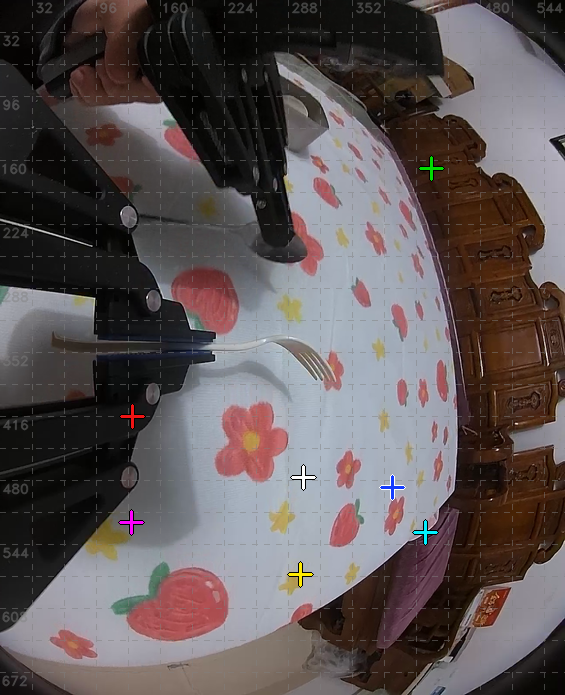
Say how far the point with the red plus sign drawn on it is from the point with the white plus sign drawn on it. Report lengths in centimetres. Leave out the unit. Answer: 16.1
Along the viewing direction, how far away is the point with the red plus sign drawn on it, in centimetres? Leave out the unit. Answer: 6.8
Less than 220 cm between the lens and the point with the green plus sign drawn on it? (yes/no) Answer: yes
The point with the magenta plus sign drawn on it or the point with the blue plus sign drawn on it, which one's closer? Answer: point with the magenta plus sign drawn on it
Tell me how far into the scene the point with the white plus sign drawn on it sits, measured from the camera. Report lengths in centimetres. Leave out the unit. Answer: 19.0
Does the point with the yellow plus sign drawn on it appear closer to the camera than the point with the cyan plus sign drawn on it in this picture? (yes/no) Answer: yes
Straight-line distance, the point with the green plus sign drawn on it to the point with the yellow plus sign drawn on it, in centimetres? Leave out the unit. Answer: 186.3
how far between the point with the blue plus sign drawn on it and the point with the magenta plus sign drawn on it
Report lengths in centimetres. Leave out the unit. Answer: 28.1
